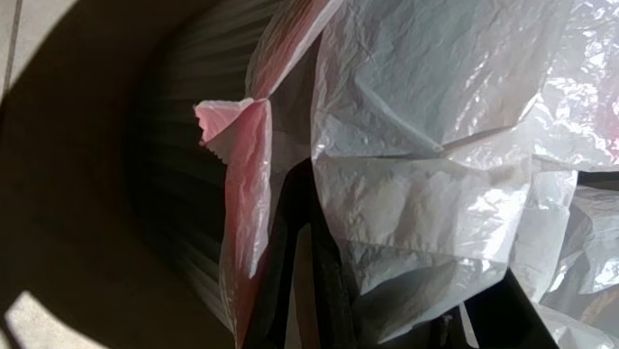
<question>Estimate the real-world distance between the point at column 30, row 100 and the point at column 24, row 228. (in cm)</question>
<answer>approx 7.4 cm</answer>
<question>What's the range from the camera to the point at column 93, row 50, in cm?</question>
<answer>Estimated at 35.7 cm.</answer>
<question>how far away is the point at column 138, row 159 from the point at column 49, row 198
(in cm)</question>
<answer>I'd say 5.7 cm.</answer>
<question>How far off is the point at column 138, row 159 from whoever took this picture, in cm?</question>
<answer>Estimated at 34.7 cm.</answer>
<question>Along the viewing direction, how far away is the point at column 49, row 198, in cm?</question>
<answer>Looks like 34.5 cm.</answer>
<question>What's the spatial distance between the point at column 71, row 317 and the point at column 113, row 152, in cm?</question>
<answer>They're about 10.3 cm apart.</answer>
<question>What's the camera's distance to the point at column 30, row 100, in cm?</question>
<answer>Its depth is about 34.2 cm.</answer>
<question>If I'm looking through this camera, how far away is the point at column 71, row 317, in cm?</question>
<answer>35.0 cm from the camera.</answer>
